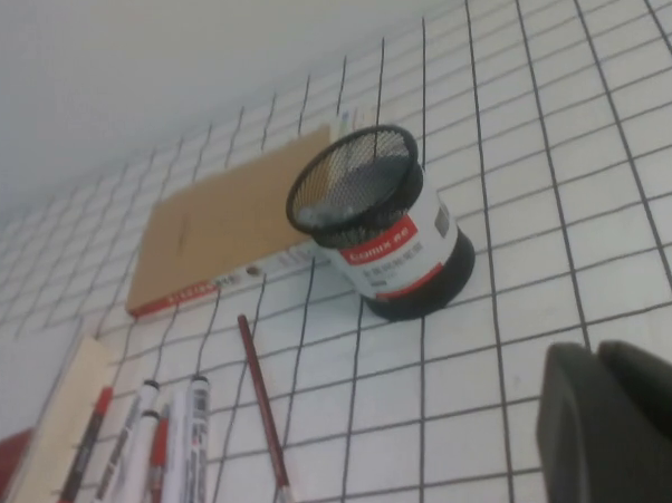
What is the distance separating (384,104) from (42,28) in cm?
41.9

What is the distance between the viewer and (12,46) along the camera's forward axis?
80.0 cm

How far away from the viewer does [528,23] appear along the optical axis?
0.60m

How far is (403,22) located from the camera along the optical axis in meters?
0.74

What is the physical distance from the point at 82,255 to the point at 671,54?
62.6 cm

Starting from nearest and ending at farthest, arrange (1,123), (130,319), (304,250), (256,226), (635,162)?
(635,162) → (304,250) → (256,226) → (130,319) → (1,123)

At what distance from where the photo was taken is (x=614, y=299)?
1.209 ft

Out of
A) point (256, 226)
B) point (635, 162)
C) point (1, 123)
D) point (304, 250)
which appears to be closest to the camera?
point (635, 162)

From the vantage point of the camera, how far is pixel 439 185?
517 mm

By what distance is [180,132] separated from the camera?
87.5cm

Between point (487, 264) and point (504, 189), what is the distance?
0.07 meters

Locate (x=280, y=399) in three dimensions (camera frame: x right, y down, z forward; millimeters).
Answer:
(-37, 100, 453)

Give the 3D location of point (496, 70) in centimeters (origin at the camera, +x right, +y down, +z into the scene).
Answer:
(13.6, -15.4, 58.0)

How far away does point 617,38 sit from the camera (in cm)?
51.8

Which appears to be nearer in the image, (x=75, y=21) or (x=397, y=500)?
(x=397, y=500)

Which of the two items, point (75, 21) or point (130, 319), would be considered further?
point (75, 21)

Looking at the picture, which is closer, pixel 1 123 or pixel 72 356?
pixel 72 356

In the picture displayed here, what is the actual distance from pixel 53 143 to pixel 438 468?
745mm

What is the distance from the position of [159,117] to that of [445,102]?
0.42 m

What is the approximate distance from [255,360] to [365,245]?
0.15 m

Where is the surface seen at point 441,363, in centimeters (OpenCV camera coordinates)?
(6.3, 6.7, 40.2)

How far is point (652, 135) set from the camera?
43.3cm

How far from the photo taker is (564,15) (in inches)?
22.82
